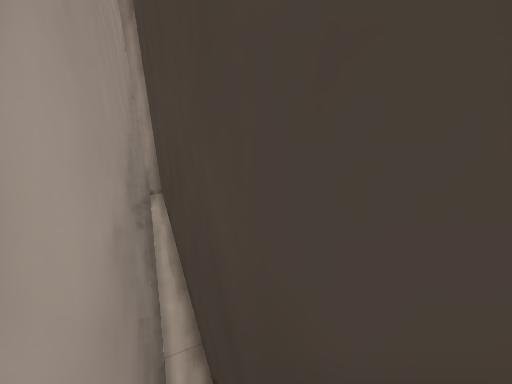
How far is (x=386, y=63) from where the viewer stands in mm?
85

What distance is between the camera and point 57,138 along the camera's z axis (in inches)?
6.71

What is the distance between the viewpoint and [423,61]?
0.07 meters

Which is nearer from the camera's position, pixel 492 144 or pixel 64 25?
pixel 492 144

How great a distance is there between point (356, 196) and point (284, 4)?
11.5 cm

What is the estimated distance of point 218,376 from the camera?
630mm

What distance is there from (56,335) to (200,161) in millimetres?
326

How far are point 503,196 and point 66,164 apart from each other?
24.0cm

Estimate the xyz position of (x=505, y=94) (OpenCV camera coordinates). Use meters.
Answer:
(0.061, -0.024, 0.058)

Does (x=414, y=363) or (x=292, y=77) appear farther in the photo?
(x=292, y=77)

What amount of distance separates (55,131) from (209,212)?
0.27 m

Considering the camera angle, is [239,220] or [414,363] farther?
[239,220]

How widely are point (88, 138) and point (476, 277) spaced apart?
0.33 meters

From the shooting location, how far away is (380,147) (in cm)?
9.2

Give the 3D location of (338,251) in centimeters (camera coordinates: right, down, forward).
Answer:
(4.3, 3.1, 12.3)

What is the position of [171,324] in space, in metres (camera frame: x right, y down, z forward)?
(-0.359, 0.563, 1.009)

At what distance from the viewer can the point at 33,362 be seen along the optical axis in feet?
0.33

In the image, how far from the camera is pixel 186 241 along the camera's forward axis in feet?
2.96

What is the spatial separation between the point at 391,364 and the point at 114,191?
0.40 metres

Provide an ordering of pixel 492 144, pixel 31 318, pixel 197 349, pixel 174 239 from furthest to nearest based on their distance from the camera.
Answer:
1. pixel 174 239
2. pixel 197 349
3. pixel 31 318
4. pixel 492 144

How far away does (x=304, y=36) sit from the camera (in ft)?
0.40

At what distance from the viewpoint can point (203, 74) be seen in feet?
1.04

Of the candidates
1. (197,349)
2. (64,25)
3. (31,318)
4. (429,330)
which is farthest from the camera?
(197,349)
